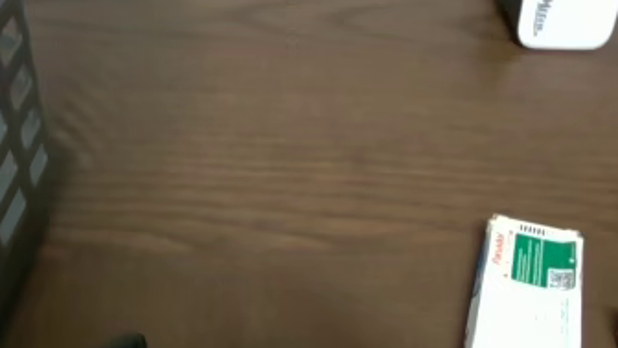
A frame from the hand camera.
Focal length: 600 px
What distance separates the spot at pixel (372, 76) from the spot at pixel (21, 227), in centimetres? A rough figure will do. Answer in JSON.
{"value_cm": 26}
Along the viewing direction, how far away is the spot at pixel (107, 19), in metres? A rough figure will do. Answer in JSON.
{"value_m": 0.52}
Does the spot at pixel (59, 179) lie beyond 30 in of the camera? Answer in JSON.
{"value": false}
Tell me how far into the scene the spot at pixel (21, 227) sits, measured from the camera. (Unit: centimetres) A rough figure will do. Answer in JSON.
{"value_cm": 31}
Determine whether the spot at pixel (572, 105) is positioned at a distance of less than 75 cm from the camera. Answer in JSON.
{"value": true}
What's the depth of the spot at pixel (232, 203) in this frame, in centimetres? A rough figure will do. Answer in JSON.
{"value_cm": 37}
